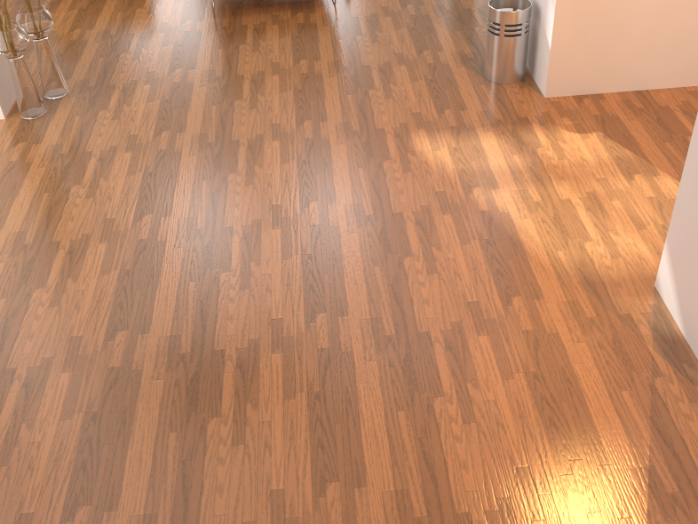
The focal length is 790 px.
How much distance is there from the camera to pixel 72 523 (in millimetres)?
2520

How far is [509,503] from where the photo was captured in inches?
98.4

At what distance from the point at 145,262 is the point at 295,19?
275cm

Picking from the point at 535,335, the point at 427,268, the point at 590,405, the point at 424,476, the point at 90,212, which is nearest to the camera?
the point at 424,476

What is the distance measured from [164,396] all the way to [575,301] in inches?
64.8

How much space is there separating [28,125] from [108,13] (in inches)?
65.7

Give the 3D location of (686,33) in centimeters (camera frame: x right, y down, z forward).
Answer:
(187, -127, 432)

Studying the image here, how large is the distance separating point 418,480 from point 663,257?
4.48 feet

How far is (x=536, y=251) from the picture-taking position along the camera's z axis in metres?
3.44

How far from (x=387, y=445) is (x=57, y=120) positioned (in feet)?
9.84

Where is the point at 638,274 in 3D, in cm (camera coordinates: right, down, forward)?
(121, 5, 330)

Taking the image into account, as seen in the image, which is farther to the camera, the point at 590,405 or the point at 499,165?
the point at 499,165

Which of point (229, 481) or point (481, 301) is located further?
point (481, 301)

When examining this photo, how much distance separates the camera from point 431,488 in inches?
101

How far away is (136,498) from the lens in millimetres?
2578

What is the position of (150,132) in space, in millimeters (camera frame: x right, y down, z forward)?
(-1116, -727, 4408)

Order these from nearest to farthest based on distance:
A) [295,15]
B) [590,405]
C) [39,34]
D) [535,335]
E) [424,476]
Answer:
[424,476] < [590,405] < [535,335] < [39,34] < [295,15]

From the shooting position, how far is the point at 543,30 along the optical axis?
4425mm

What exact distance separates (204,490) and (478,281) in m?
1.41

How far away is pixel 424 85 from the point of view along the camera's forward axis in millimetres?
4697

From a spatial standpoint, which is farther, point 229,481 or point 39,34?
point 39,34

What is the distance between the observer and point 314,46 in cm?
520

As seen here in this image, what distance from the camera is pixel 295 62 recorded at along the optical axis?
16.5 ft
